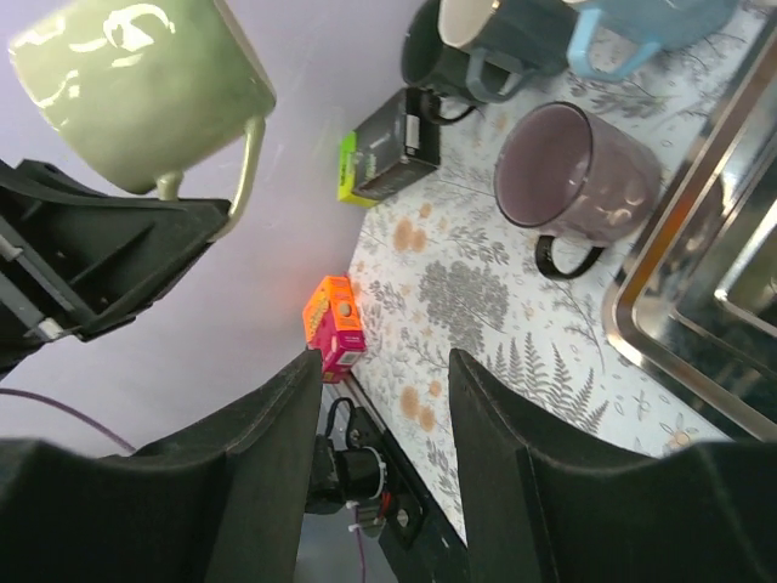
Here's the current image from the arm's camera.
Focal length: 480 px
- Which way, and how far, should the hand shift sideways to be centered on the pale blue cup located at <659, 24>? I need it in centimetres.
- right: 17.6 centimetres
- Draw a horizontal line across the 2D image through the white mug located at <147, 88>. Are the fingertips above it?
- no
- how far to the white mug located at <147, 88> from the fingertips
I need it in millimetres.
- 162 millimetres
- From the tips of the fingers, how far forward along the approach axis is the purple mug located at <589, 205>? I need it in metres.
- 0.169 metres
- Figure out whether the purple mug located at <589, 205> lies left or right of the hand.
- right
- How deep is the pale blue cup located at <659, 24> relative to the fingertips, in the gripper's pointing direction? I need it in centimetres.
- 25.2 centimetres
